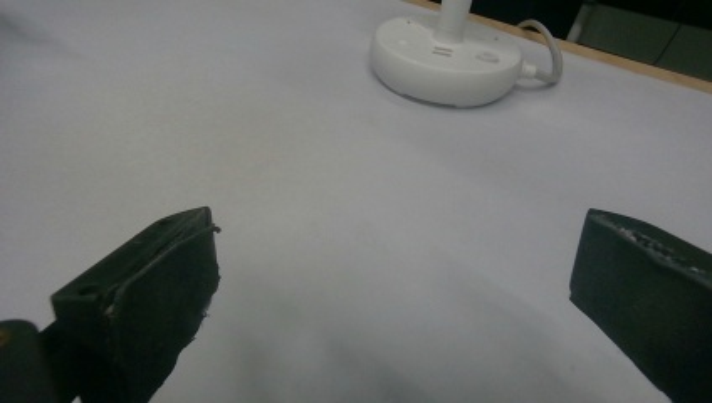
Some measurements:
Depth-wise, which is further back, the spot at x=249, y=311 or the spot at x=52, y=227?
the spot at x=52, y=227
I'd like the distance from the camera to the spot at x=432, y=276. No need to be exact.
16 cm
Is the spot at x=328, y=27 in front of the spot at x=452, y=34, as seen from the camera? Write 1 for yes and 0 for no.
0
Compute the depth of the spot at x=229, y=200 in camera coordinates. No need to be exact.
19 cm
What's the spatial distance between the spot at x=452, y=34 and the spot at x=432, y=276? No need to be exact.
20 cm
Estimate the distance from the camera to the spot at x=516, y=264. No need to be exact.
17 cm
